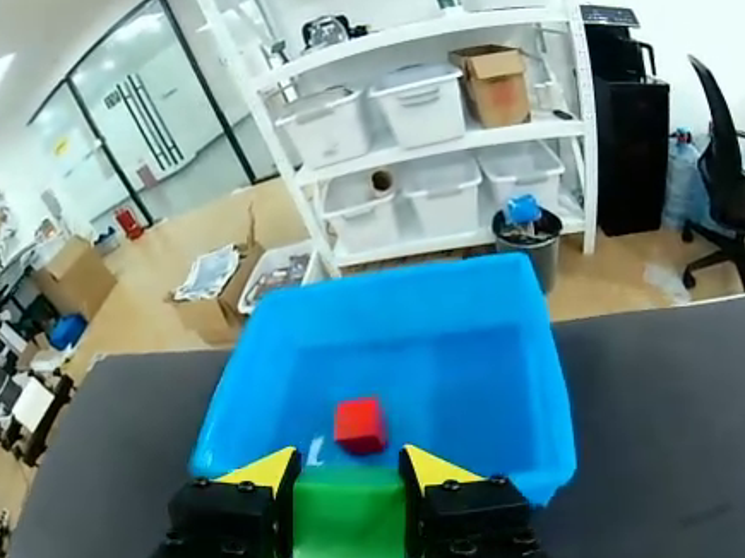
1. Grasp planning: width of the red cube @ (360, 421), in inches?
Around 1.3 inches, I'd say.
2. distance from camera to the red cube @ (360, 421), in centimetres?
23.7 centimetres.
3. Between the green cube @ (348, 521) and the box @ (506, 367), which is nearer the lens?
Pretty sure it's the green cube.
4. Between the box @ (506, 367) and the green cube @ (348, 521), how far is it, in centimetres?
My estimate is 20.3 centimetres.
